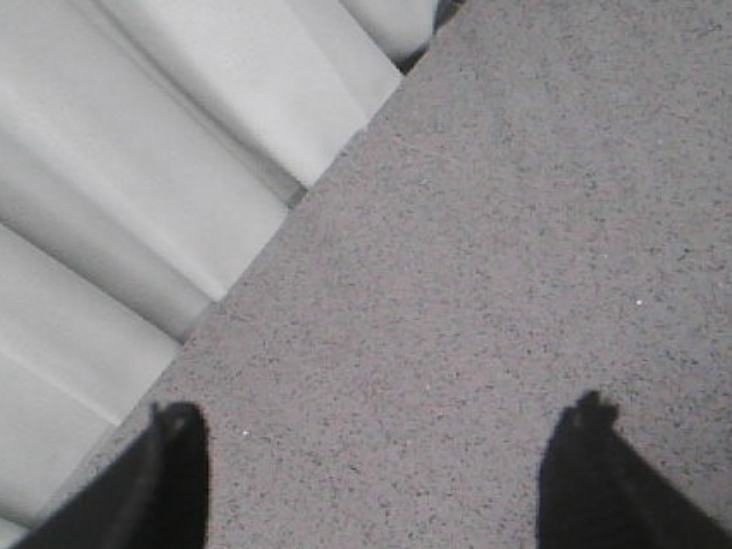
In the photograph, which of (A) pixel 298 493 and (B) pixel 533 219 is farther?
(B) pixel 533 219

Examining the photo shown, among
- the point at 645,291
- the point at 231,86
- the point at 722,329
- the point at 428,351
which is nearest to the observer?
the point at 722,329

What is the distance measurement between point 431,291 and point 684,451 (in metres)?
0.187

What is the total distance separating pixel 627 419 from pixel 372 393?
155mm

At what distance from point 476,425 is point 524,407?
3.0cm

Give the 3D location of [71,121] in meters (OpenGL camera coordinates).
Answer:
(-0.171, 0.089, -0.493)

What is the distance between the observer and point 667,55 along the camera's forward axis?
1.911 ft

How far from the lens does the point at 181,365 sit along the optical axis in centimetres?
61.4

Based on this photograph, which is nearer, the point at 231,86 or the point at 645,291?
the point at 645,291

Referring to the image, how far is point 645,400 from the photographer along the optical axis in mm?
458

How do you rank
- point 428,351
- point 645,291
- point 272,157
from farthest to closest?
1. point 272,157
2. point 428,351
3. point 645,291

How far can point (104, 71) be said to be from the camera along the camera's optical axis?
507mm

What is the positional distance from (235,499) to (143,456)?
457 millimetres

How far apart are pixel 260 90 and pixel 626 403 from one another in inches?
12.65

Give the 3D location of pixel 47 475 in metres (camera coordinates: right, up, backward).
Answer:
(-0.216, -0.136, -0.592)

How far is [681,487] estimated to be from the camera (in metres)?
0.427

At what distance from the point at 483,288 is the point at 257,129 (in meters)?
0.205

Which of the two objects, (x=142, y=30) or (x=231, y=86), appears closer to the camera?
(x=142, y=30)

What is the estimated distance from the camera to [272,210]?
2.122 feet

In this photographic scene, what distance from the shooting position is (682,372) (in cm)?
45.8

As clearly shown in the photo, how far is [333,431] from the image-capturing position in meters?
0.530

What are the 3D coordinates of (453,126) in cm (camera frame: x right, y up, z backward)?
(6.6, 11.2, -63.2)

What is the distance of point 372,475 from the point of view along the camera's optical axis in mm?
501
